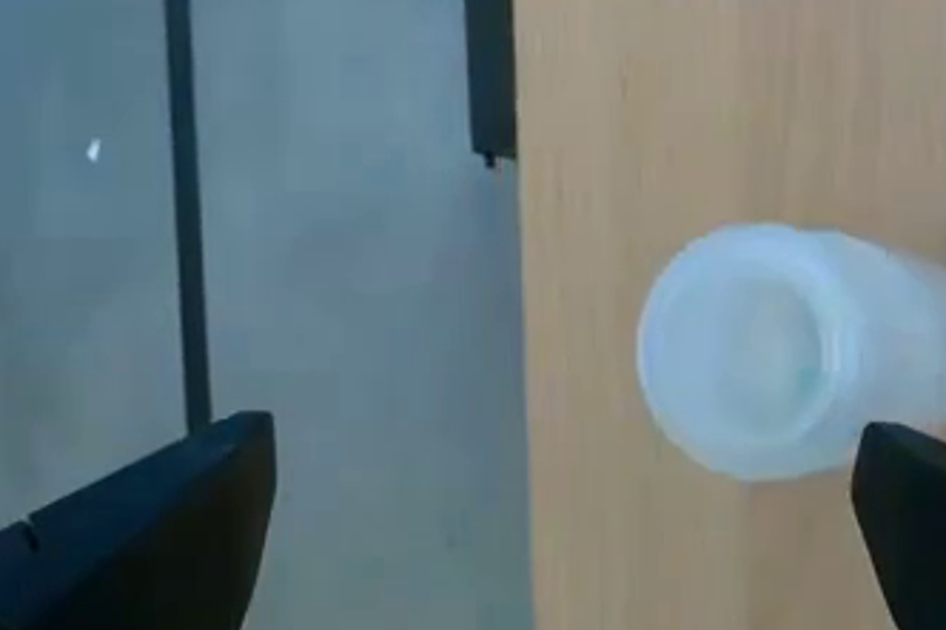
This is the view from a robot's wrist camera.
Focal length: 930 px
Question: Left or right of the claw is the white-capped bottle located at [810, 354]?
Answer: Right.

